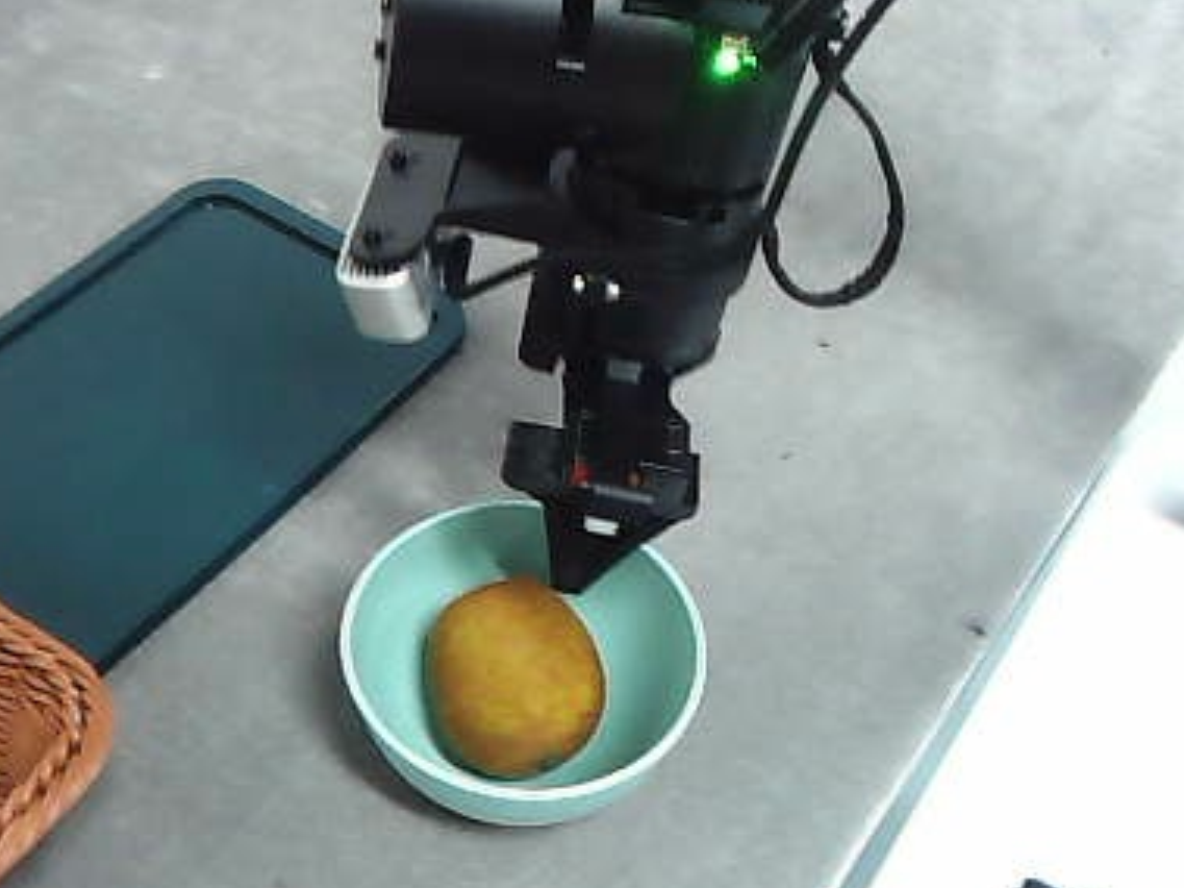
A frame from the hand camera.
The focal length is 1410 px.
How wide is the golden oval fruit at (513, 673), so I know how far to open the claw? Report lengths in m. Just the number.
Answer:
0.059
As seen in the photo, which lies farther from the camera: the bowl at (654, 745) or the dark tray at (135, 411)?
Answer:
dark tray
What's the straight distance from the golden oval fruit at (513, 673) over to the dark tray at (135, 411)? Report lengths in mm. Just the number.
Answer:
222
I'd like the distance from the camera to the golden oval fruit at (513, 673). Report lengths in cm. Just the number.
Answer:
47.0
